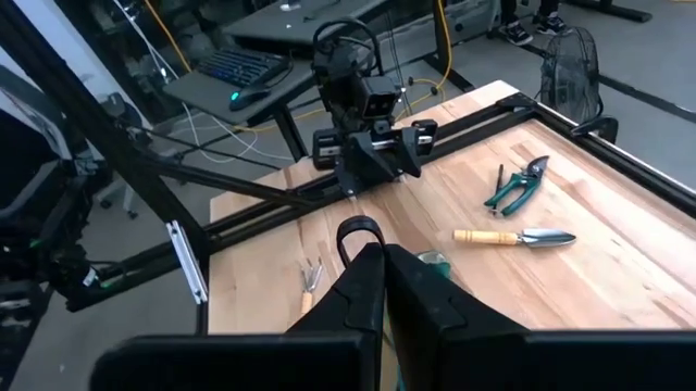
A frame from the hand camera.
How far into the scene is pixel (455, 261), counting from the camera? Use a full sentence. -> From the viewpoint of this photo, pixel (455, 261) is 0.54 metres away.
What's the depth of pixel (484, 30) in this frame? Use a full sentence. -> Pixel (484, 30) has a depth from the camera of 3.07 metres.
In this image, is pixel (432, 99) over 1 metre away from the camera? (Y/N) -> Y
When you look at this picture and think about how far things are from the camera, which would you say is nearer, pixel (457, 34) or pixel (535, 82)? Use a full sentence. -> Of pixel (457, 34) and pixel (535, 82), the shallower in depth is pixel (535, 82).
